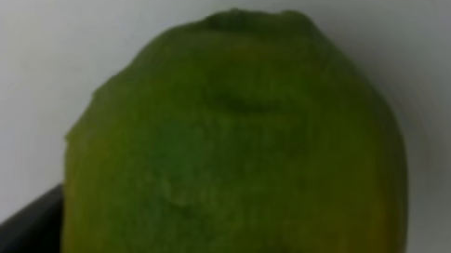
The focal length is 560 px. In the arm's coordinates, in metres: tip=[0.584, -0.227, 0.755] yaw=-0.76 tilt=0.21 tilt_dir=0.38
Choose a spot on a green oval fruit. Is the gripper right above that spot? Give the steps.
Green oval fruit: pixel (238, 158)
Going straight down, the gripper lands at: (306, 167)
Offset right in the picture ≈ -0.016 m
Offset up in the picture ≈ 0.024 m
Picture right, in the arm's axes = (cos(yaw), sin(yaw)) = (cos(-0.76), sin(-0.76)) = (0.725, -0.689)
Picture up, in the arm's axes = (-sin(yaw), cos(yaw)) = (0.689, 0.725)
Move = offset right × picture right + offset up × picture up = -0.016 × (0.725, -0.689) + 0.024 × (0.689, 0.725) = (0.005, 0.028) m
Goal = tip + move = (0.584, -0.227) + (0.005, 0.028) = (0.589, -0.199) m
Distance to move = √(0.005² + 0.028²) = 0.028 m
Lined up (within 0.02 m)? 0.028 ≥ 0.02, so no
